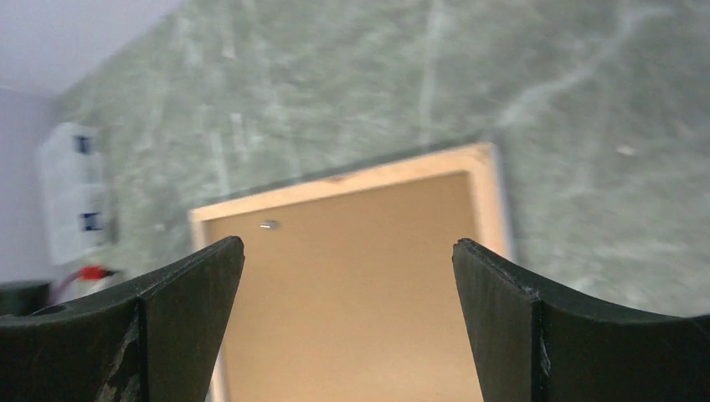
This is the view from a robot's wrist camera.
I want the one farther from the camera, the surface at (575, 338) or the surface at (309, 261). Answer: the surface at (309, 261)
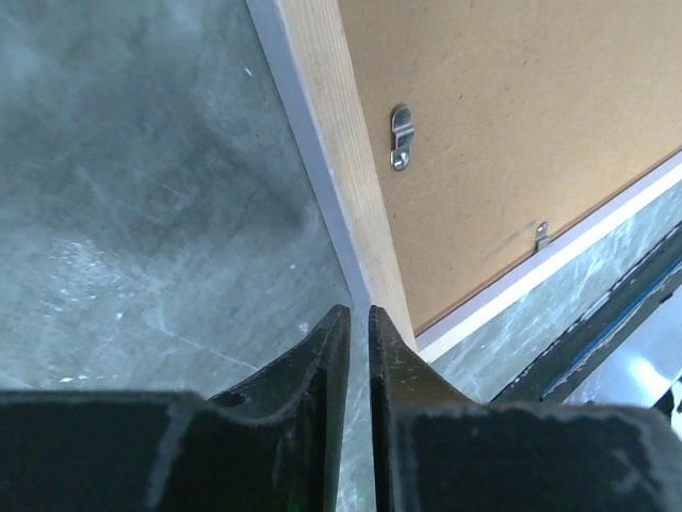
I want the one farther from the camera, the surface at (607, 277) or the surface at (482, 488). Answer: the surface at (607, 277)
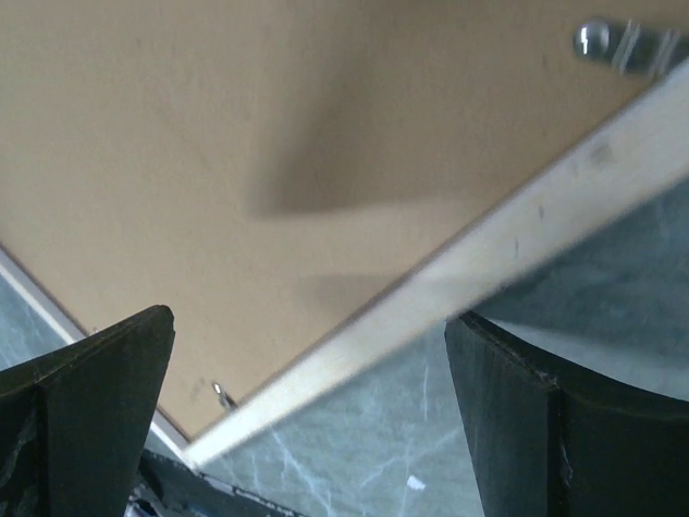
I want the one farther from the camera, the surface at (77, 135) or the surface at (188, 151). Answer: the surface at (77, 135)
